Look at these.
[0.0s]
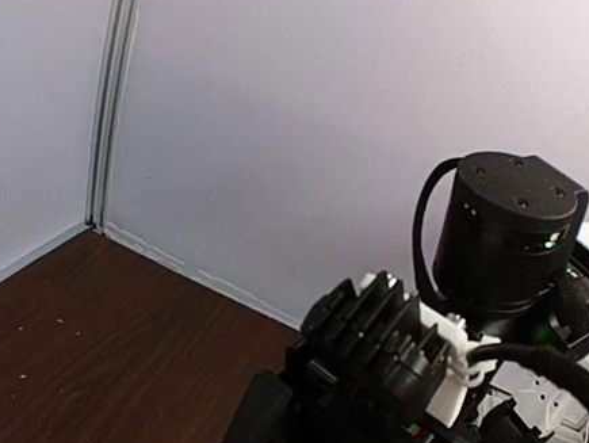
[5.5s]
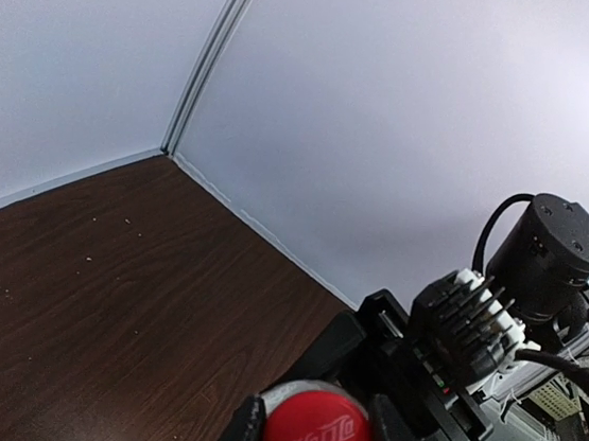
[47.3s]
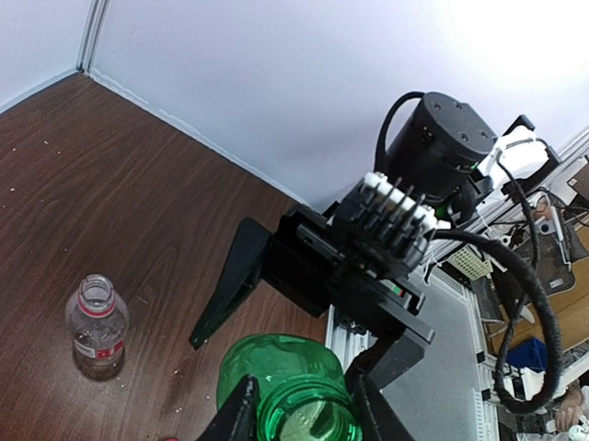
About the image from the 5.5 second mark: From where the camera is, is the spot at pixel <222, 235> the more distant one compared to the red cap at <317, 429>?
yes
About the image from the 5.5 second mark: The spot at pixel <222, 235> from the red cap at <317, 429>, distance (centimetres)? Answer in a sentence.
Going straight from the spot at pixel <222, 235> to the red cap at <317, 429> covers 61 cm.
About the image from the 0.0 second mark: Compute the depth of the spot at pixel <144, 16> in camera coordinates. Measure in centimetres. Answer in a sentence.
The spot at pixel <144, 16> has a depth from the camera of 67 cm.
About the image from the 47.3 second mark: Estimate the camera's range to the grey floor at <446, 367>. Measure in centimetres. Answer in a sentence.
Looking through the camera, the grey floor at <446, 367> is about 61 cm away.
